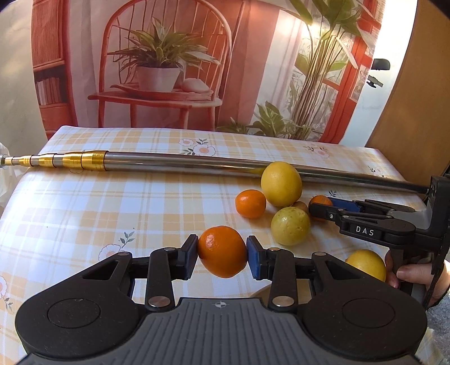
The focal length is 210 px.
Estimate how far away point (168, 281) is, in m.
0.07
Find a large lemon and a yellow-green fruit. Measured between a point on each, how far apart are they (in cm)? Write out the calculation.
Large lemon: pixel (280, 180), depth ~ 26.1 cm
Yellow-green fruit: pixel (289, 226), depth ~ 22.4 cm
Offset in the image plane ~ 5.2 cm
Depth offset = 26.1 - 22.4 = 3.7 cm
Distance = sqrt(offset in the image plane**2 + depth offset**2) = sqrt(5.2**2 + 3.7**2) = 6.4 cm
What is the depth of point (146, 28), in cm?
45.1
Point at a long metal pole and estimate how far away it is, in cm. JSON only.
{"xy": [89, 160], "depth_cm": 26.4}
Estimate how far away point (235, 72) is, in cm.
58.3
